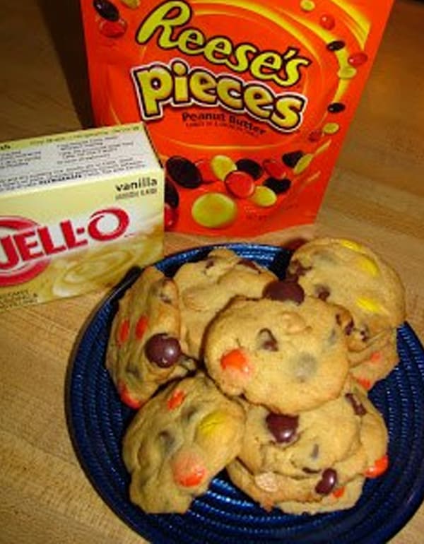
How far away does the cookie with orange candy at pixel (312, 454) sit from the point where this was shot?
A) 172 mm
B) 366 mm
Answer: B
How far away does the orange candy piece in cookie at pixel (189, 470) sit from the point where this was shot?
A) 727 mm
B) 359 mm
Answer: B
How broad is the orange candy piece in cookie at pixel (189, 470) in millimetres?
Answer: 13 mm
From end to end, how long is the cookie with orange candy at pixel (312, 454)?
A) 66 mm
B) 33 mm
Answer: A
